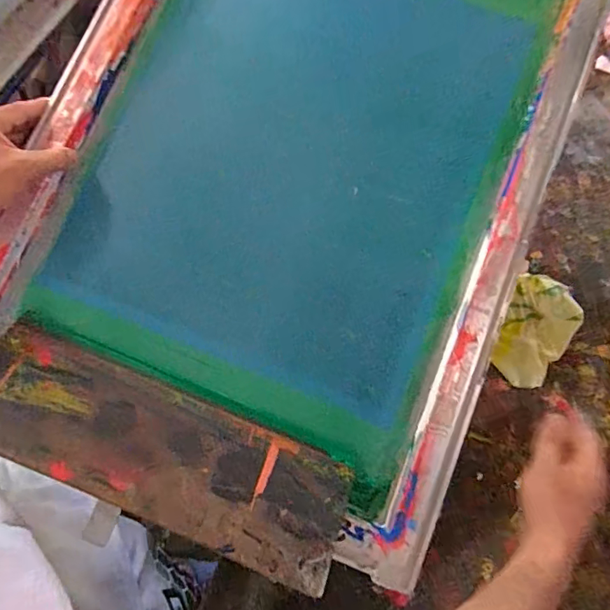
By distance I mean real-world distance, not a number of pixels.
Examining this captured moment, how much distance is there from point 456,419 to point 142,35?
546 millimetres

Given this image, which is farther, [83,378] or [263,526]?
[83,378]

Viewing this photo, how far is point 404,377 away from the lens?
49.0 cm

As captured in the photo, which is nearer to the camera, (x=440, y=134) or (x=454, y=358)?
(x=454, y=358)

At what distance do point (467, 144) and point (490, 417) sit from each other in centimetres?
31.8

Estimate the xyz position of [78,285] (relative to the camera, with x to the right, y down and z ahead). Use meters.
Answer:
(-0.247, -0.021, 0.507)

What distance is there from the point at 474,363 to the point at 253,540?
266mm

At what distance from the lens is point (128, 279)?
1.696ft

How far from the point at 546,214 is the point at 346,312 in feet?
1.120

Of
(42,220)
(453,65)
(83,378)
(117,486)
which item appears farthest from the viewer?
(453,65)

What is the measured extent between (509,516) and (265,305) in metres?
0.346

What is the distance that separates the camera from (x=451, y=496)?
525 millimetres

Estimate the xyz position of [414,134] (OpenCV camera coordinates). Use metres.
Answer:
(0.131, -0.203, 0.556)

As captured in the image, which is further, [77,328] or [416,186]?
[416,186]

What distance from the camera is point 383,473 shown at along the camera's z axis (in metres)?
0.470

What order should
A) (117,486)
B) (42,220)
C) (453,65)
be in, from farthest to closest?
(453,65) → (42,220) → (117,486)

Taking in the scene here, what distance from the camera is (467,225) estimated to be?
0.513 m

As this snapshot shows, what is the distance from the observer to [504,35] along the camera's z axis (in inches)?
21.54

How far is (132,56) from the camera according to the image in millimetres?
536

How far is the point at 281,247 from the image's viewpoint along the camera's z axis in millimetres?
551

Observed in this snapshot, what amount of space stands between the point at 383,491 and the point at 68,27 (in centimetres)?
82.5

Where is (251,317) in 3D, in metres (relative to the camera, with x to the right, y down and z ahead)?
(-0.059, 0.014, 0.517)

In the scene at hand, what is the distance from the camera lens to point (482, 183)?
0.523 meters
